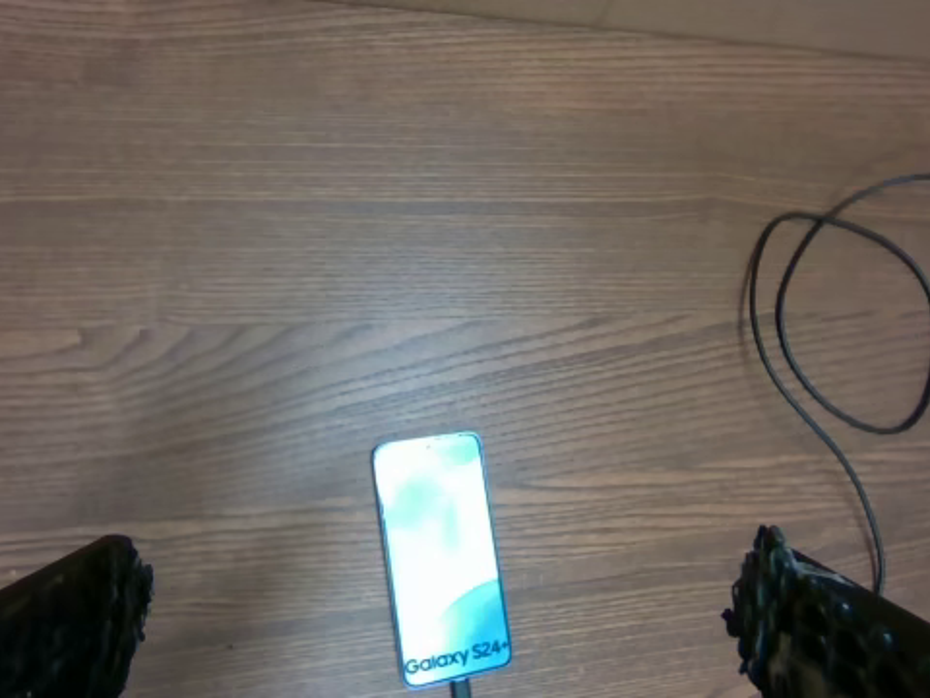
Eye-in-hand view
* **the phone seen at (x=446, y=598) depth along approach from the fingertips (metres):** 0.230
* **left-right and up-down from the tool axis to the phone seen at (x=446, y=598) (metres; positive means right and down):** [-0.003, 0.257]
